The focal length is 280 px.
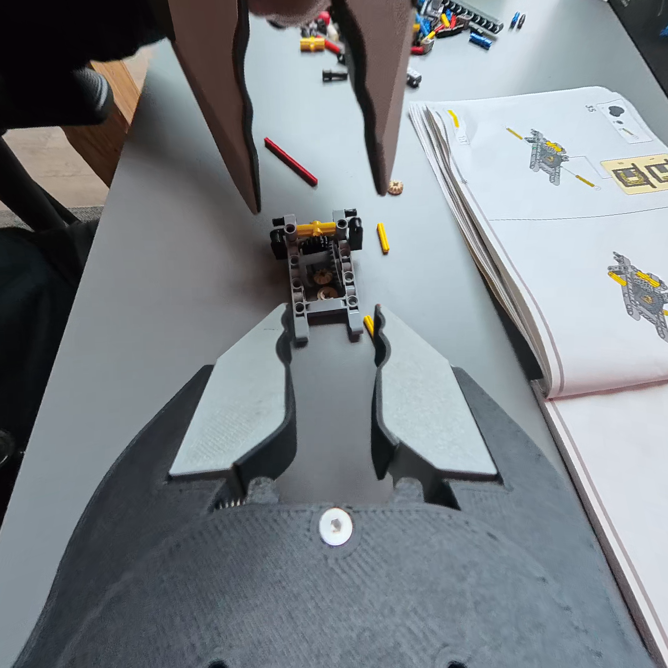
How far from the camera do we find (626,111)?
0.254 metres

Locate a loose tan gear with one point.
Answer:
(395, 187)

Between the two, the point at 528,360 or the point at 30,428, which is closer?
the point at 528,360

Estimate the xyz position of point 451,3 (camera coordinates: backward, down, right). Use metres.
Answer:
(-0.304, -0.358, 0.127)

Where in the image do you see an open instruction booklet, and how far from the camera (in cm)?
(542, 253), 18.3 cm

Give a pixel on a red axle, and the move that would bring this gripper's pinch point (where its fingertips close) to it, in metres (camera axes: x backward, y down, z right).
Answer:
[291,162], offset (-0.067, -0.121, -0.033)

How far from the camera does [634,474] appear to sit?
143 mm

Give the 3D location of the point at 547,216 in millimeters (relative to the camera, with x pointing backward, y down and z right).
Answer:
(-201, -84, 153)

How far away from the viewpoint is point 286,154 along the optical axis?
222mm

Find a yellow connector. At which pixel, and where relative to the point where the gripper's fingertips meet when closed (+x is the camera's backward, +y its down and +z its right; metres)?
(316, 227), offset (-0.020, -0.051, -0.010)

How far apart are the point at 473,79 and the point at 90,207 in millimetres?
1378

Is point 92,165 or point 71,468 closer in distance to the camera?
point 71,468

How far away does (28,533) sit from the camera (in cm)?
13.2

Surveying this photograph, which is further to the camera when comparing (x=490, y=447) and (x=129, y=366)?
(x=129, y=366)

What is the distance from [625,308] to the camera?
6.66 inches

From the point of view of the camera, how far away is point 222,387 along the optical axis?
3.32 inches

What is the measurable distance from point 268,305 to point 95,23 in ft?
0.835

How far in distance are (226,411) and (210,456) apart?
13mm

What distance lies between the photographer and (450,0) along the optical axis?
11.93 inches

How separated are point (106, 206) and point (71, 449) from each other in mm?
168

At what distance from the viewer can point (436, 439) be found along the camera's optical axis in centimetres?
7.0
